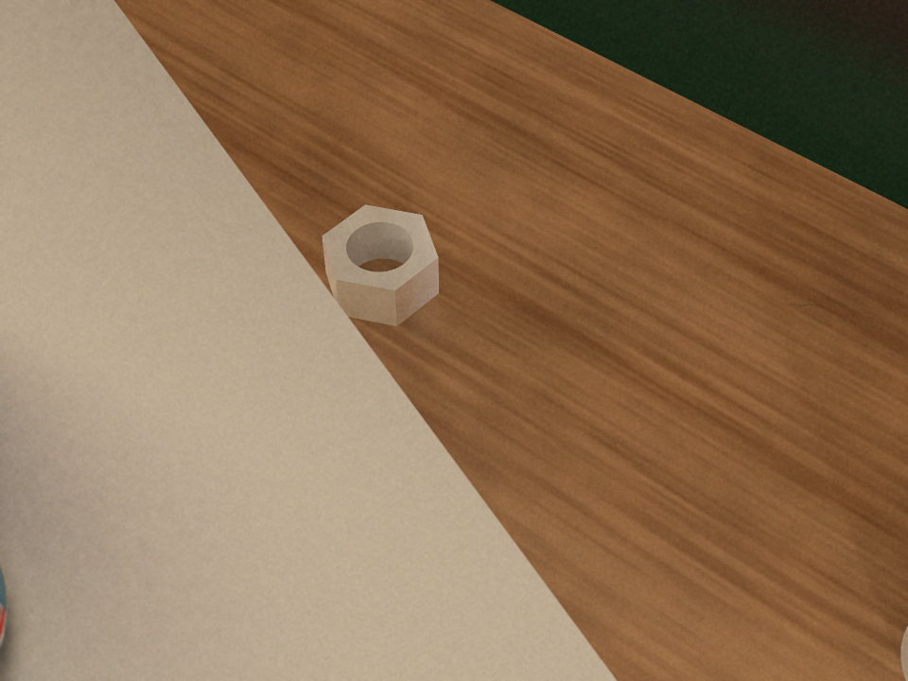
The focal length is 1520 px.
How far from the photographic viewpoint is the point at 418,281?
556 mm

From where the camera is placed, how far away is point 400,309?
0.558m

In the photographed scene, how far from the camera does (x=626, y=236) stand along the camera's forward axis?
59.0cm

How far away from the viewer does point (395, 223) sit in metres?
0.567

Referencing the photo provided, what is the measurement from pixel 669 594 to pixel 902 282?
0.167 meters

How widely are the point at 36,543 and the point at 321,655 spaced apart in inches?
2.43

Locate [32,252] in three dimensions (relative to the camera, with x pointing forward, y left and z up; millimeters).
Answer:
(344, 95, 20)

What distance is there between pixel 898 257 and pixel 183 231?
0.330 meters

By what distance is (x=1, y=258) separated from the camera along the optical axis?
0.343 metres

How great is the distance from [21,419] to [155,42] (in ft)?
1.248

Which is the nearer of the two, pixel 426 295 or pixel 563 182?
pixel 426 295

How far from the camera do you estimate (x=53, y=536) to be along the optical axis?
297 millimetres

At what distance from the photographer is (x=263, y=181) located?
2.002 feet

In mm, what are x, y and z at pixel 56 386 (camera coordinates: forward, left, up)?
(320, 84, -10)

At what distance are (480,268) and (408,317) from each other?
3.7cm

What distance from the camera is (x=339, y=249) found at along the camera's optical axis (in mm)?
559

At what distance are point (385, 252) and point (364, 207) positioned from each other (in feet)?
0.065

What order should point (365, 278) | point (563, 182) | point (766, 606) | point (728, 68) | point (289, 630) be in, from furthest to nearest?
1. point (728, 68)
2. point (563, 182)
3. point (365, 278)
4. point (766, 606)
5. point (289, 630)

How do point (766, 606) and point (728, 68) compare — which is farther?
point (728, 68)

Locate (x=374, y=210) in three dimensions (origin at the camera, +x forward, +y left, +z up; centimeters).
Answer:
(57.2, 3.0, 4.9)

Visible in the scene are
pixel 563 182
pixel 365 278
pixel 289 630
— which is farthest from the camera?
pixel 563 182

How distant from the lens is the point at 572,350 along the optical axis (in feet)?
1.822
